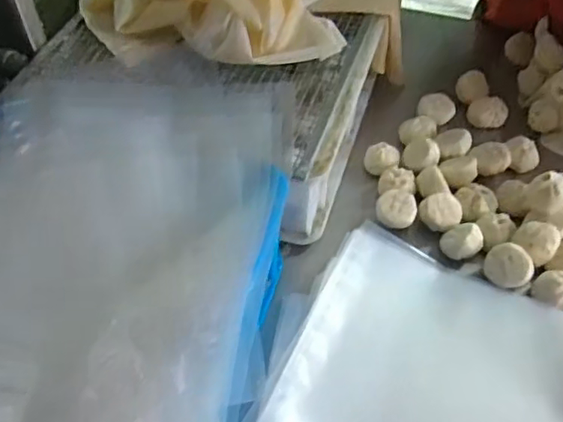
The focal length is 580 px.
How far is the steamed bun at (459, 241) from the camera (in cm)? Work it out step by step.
Opposite edges: (439, 241), (483, 241)
True size ≈ 5.4 cm
Size in pixels = 483 − 439 = 44 px
Depth = focal length × true size ÷ size in pixels = 580 × 5.4 ÷ 44 = 71.2 cm
